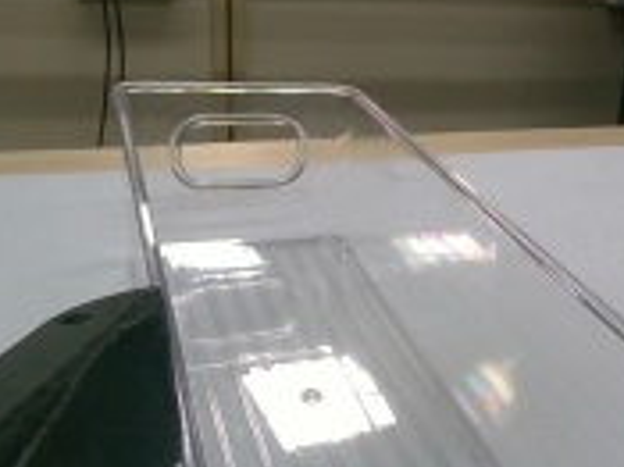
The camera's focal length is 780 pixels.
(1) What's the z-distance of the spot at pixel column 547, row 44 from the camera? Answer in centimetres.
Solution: 184 centimetres.
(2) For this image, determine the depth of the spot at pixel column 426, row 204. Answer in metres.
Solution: 0.27 metres.
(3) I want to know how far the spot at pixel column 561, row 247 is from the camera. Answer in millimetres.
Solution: 376 millimetres.
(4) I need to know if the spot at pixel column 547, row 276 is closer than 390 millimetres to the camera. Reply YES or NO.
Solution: YES.
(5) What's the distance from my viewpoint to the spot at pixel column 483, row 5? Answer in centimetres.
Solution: 174 centimetres.
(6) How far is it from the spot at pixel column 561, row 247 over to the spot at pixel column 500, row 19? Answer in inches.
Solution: 60 inches.
